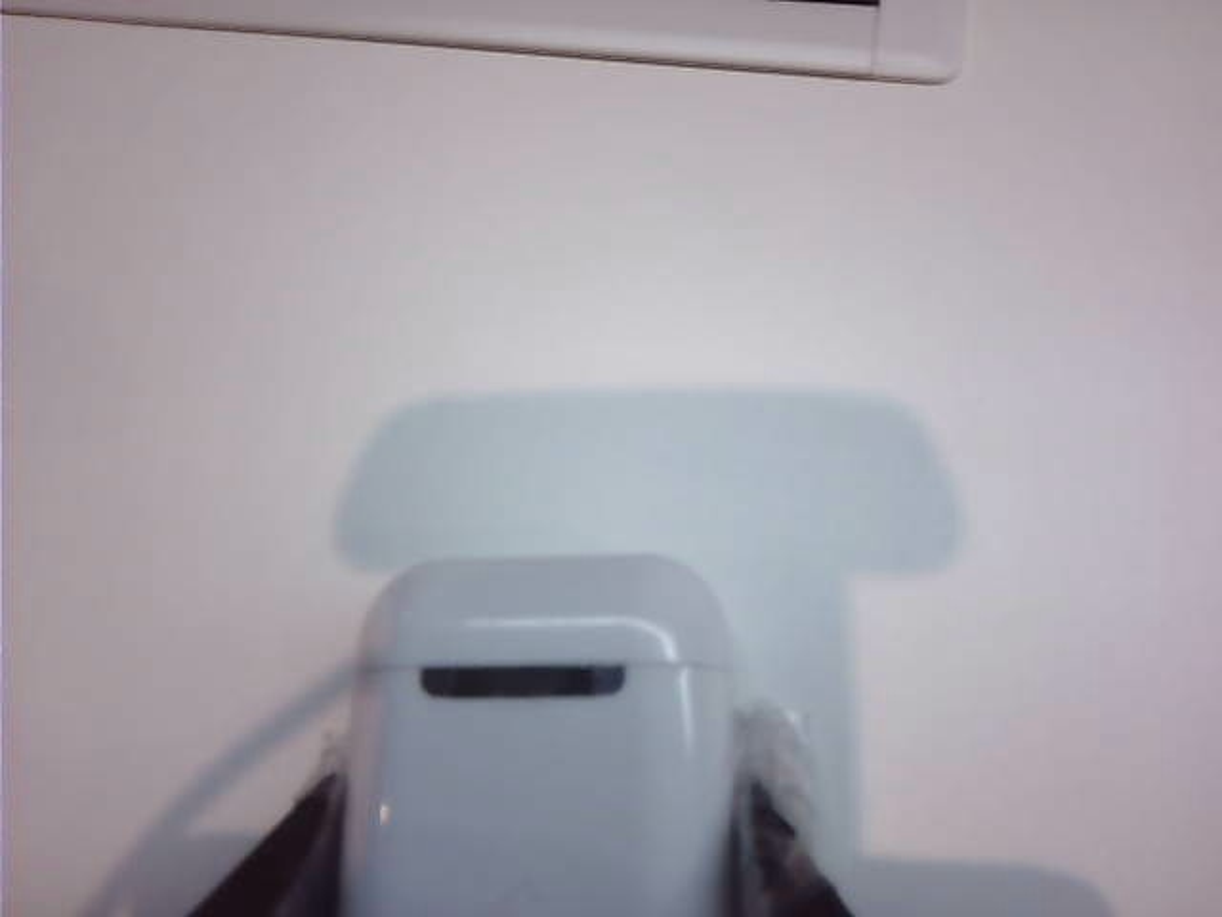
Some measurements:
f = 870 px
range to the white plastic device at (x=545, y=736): 9 cm
